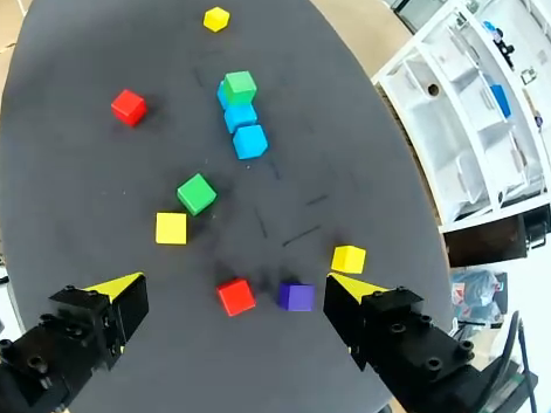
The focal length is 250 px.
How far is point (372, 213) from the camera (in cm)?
34.0
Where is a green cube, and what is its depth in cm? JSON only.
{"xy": [197, 193], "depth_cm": 25.3}
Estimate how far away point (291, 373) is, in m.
0.250
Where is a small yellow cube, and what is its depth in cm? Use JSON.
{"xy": [215, 18], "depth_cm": 33.6}
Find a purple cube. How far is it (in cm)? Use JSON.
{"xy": [296, 297], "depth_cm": 24.9}
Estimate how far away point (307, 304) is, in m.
0.249
